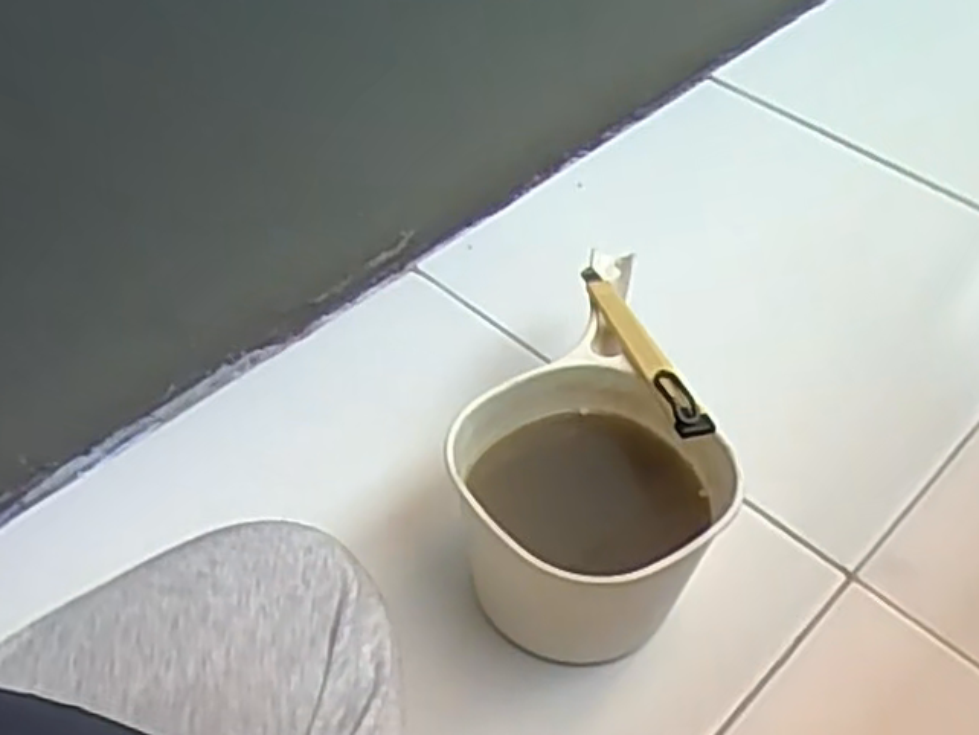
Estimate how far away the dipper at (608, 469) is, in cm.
62.8
